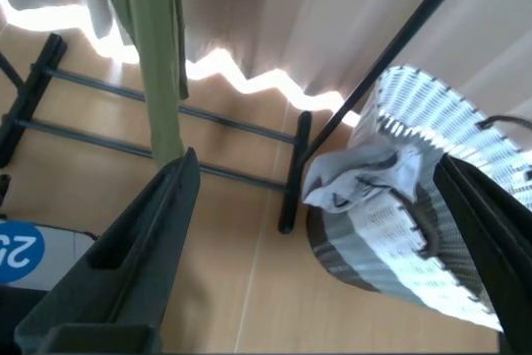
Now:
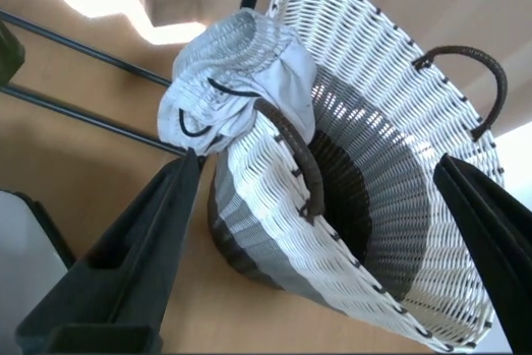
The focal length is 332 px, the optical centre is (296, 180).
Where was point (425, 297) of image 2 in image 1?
hidden
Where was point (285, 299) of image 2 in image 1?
[372, 296]
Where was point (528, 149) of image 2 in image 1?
out of view
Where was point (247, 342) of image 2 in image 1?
[349, 330]
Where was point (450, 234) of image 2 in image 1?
hidden
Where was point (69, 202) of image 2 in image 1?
[212, 236]
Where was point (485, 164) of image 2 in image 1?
out of view
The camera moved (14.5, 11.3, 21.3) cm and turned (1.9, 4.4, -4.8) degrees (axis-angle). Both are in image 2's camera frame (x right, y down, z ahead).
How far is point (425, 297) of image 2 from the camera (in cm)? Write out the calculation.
In image 1: hidden, so can't triangulate
Depth by eye ≈ 50.0 cm
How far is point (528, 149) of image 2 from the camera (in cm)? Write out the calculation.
In image 1: out of view, so can't triangulate
Depth by eye ≈ 84.9 cm
